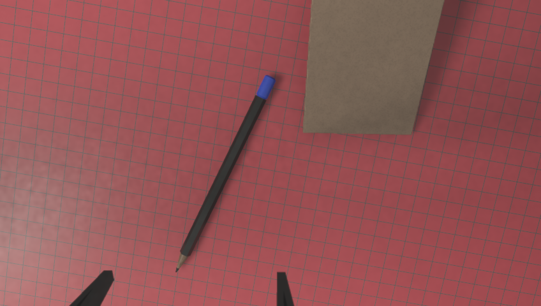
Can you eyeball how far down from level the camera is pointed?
83 degrees.
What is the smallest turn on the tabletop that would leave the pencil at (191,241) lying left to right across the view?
64 degrees.
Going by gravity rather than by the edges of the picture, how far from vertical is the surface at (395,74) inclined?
65 degrees.
